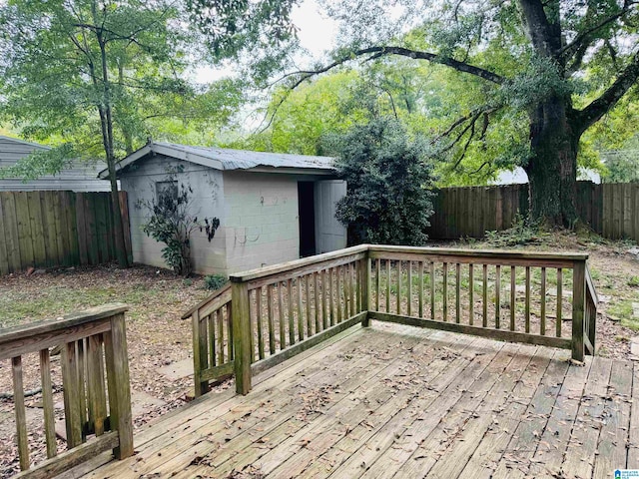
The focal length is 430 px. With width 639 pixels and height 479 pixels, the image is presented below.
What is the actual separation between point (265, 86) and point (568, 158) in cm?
772

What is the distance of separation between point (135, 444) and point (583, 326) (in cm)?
326

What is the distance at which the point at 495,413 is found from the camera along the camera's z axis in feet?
8.67

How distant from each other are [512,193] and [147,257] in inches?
357

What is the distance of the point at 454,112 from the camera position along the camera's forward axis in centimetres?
1350

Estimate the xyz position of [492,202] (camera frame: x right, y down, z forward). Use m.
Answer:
(4.57, -0.99, 11.34)

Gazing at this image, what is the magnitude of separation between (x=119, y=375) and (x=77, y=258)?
8.34m

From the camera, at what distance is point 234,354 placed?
306 cm

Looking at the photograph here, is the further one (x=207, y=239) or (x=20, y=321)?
(x=207, y=239)

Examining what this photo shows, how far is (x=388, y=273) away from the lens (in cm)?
418

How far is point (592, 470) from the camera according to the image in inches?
81.3

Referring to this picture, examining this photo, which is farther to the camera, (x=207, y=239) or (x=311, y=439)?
(x=207, y=239)

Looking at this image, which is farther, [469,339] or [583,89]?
[583,89]

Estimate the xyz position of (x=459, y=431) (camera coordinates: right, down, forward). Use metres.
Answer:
(0.80, 1.10, 2.46)

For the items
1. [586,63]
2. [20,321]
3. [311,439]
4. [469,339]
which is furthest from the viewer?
[586,63]

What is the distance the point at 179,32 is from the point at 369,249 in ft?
23.9

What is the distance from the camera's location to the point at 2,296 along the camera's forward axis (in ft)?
22.9

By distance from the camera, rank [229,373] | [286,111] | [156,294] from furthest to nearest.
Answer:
[286,111] → [156,294] → [229,373]

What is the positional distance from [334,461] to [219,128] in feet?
39.1

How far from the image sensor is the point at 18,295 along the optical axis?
7.04 metres

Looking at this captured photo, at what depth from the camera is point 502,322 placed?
498 cm

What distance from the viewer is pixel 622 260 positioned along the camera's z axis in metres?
7.84

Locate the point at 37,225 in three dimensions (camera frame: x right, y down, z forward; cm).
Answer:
(-573, -29, 873)
